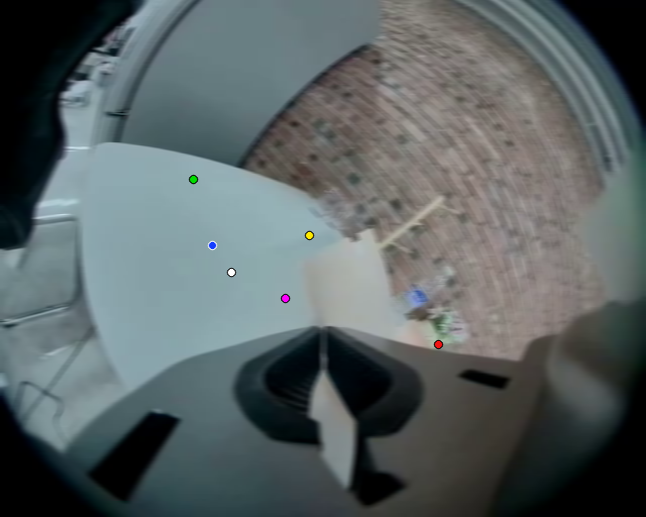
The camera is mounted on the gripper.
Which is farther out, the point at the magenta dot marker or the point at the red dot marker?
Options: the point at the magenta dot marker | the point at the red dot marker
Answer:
the point at the red dot marker
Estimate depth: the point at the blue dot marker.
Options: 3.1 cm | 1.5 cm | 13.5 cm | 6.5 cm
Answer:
13.5 cm
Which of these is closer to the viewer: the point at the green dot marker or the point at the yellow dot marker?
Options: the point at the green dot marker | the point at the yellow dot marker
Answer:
the point at the green dot marker
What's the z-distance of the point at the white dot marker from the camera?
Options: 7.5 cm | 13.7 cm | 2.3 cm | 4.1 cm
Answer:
13.7 cm
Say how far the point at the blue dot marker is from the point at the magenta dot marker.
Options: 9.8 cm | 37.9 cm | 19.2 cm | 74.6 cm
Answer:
9.8 cm
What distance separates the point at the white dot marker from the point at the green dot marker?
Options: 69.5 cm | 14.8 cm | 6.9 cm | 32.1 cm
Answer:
14.8 cm
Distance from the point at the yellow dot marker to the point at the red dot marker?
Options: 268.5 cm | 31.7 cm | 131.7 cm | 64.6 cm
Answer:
64.6 cm
